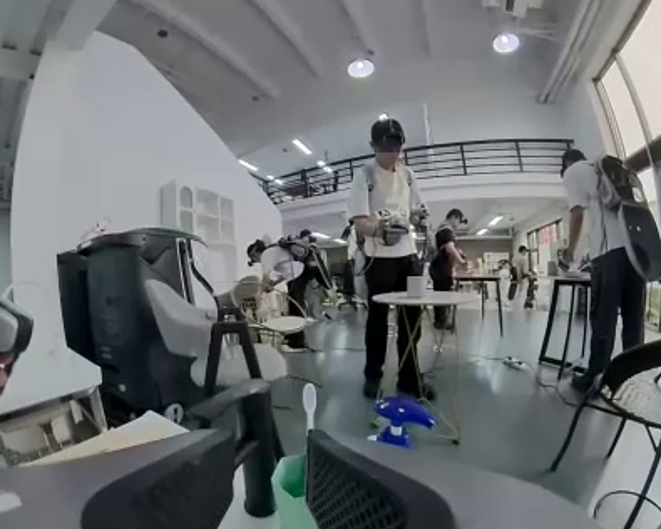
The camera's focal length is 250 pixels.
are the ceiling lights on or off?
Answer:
On
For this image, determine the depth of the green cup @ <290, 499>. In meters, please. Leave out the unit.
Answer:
0.169
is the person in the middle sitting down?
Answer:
No, standing
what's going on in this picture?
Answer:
Several people, some wearing caps and backpacks, are working at small tables in a large bright room with a railed upper level, seen past dark gripper jaws.
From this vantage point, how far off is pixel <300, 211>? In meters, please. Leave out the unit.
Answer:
6.202
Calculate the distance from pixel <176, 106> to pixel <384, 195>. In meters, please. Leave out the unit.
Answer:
2.952
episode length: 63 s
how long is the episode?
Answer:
The episode is 63 s long.
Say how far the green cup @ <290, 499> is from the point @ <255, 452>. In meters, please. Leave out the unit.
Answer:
0.065
